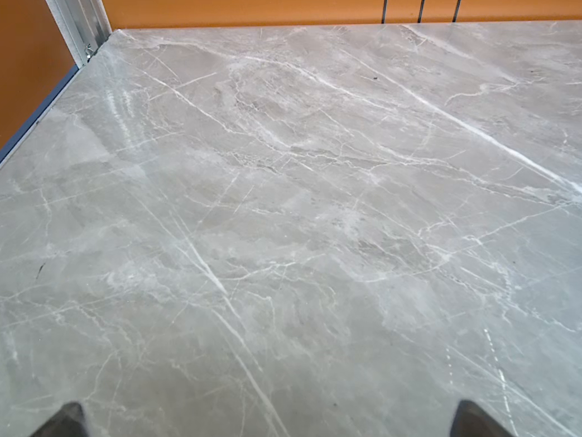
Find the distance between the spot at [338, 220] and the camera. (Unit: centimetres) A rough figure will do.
23cm or so.

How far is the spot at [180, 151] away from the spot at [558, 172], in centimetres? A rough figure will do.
They're about 25cm apart.

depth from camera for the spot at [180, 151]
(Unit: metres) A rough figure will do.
Somewhere near 0.27m.

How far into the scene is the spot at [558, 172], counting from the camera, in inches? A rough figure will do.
Roughly 9in from the viewpoint.

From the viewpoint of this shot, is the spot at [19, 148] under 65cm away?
Yep.

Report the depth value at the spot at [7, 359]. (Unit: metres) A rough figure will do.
Roughly 0.18m from the viewpoint.

